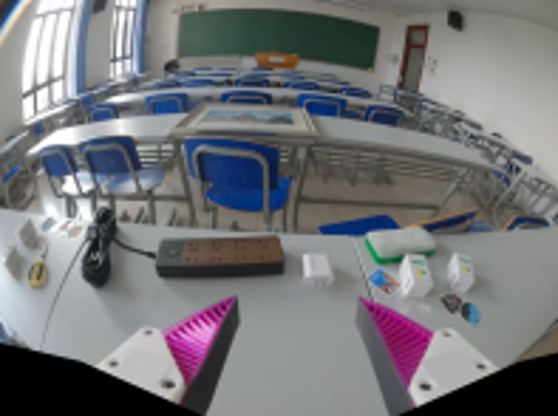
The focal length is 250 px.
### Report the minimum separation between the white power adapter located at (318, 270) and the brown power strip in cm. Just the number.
3.7

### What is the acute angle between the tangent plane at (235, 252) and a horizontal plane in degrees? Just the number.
2

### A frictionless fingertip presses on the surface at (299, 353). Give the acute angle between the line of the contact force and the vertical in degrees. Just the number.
0

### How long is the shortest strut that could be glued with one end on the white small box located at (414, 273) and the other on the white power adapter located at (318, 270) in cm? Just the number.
13.3

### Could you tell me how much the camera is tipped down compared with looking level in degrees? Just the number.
36

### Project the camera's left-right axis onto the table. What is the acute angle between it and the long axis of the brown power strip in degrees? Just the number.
8

